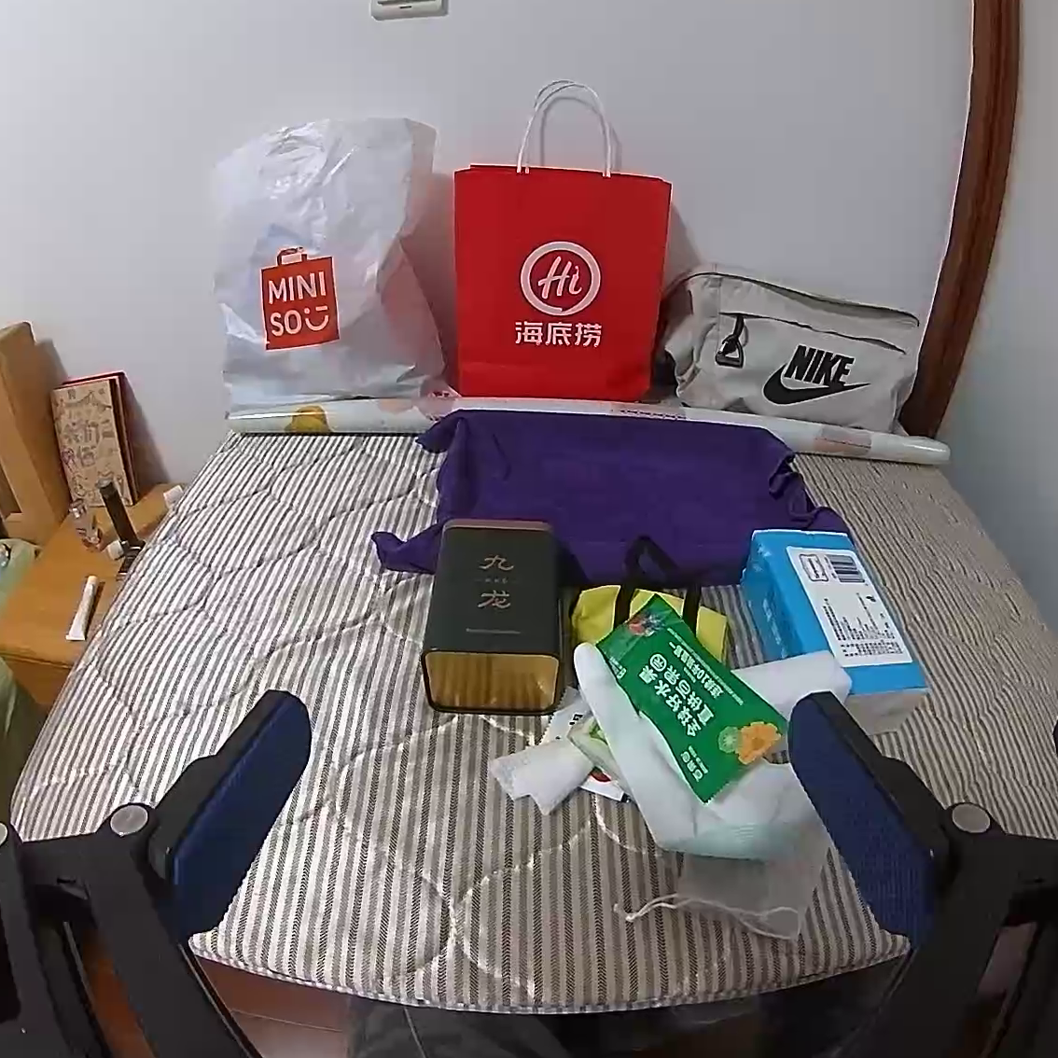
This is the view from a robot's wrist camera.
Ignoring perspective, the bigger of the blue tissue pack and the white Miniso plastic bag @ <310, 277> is the white Miniso plastic bag.
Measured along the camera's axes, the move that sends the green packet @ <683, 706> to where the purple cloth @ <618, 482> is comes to 0.5cm to the left, 13.8cm up and 26.3cm forward.
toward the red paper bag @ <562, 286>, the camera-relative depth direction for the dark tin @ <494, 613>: farther
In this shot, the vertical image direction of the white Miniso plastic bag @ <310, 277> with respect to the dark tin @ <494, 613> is up.
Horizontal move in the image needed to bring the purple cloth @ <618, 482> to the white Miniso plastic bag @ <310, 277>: left.
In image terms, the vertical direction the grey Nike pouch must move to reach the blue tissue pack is down.
